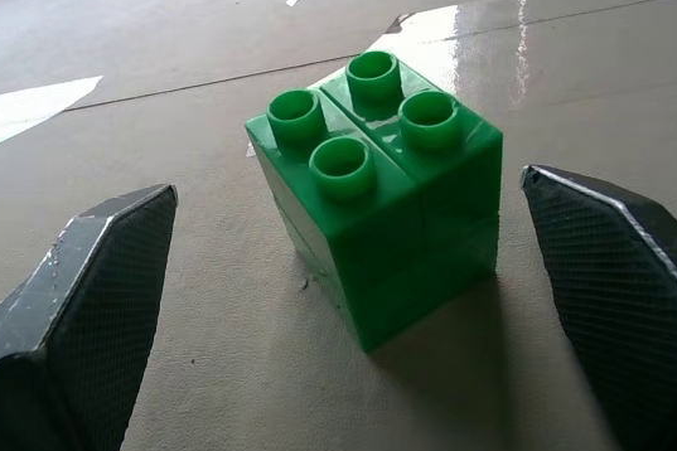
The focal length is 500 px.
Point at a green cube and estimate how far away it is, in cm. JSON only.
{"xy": [388, 198], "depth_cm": 7.6}
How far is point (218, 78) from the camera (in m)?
0.183
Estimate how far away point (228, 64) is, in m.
0.188
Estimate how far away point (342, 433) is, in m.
0.089
